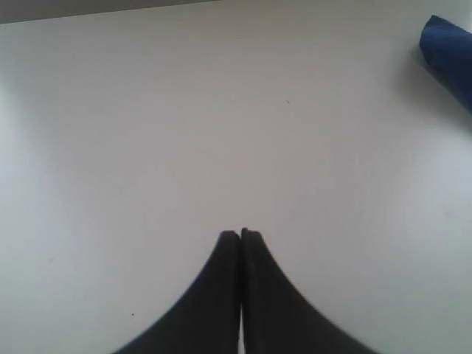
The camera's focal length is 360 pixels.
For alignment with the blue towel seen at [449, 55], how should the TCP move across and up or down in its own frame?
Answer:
24cm to the right, 4cm up
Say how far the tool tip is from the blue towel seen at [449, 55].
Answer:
about 41cm
